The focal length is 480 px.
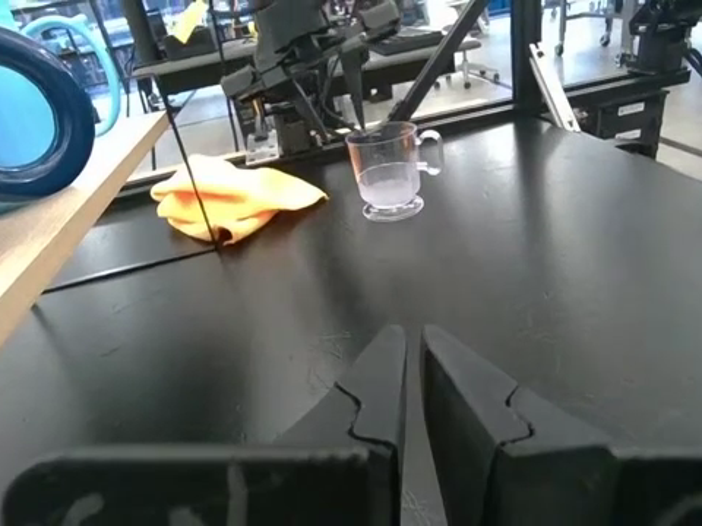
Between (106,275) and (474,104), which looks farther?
(474,104)

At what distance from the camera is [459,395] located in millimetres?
73

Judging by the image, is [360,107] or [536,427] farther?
[360,107]

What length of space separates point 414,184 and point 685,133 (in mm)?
3163

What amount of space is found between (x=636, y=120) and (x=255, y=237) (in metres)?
0.68

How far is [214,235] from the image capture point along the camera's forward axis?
1.666 ft

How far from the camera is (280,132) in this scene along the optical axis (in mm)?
701

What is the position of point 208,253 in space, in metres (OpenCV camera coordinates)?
(-0.149, -0.010, 0.501)

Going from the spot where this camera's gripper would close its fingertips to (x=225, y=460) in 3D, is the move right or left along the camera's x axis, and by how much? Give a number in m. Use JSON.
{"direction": "left", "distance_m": 0.023}

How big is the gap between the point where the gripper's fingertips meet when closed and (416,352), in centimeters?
21.0

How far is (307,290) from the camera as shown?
15.89 inches

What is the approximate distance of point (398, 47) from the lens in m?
1.14

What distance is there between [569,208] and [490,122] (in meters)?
0.33

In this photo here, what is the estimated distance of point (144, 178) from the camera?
0.73 meters

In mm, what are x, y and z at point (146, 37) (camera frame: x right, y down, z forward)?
(-463, -514, 1092)

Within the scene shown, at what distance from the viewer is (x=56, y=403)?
0.34 metres

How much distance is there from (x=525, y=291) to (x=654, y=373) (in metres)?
0.10

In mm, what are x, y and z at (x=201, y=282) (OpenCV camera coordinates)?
(-141, 19, 450)

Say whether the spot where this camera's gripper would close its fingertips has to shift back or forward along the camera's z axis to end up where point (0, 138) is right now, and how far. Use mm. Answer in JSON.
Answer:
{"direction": "forward", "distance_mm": 89}

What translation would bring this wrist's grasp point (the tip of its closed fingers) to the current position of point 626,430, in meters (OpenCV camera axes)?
(0.125, 0.065, 0.123)

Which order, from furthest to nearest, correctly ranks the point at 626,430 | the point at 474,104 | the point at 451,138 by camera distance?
the point at 474,104 → the point at 451,138 → the point at 626,430

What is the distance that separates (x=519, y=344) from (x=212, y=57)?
3.375ft

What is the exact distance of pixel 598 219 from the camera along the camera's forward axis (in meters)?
0.41

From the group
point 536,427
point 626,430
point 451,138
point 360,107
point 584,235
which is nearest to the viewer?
point 536,427

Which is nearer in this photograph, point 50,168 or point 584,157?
point 50,168

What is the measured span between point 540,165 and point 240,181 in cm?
34.8

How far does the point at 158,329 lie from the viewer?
0.39 meters
